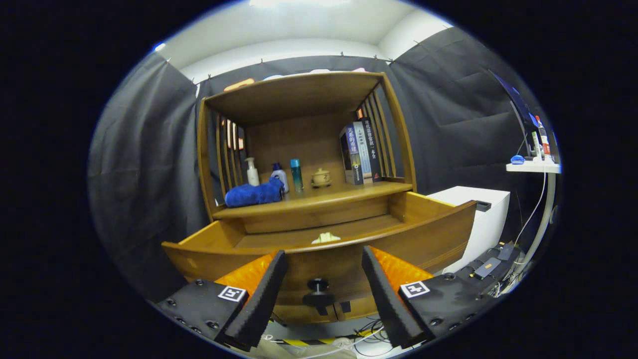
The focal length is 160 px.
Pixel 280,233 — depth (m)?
0.48 m

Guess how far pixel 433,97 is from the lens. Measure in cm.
90 cm

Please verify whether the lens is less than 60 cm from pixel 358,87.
yes

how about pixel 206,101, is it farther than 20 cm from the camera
yes

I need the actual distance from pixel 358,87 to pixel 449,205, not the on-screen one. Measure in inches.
19 in

